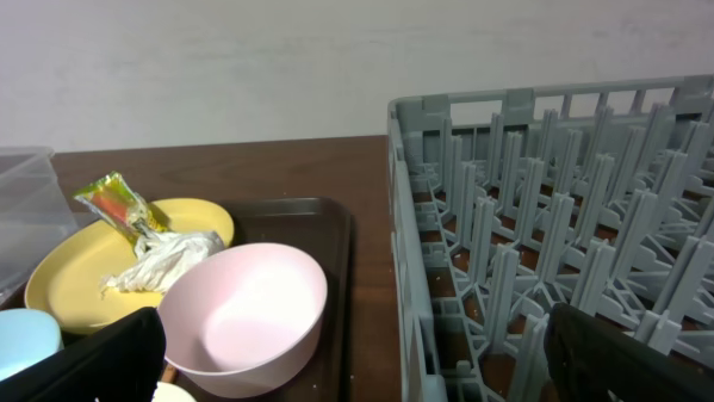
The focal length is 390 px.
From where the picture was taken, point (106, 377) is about 0.073 m away.
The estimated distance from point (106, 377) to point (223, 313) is 0.239 m.
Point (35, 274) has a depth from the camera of 0.343 m.
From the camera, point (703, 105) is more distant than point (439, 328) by 0.150 m.
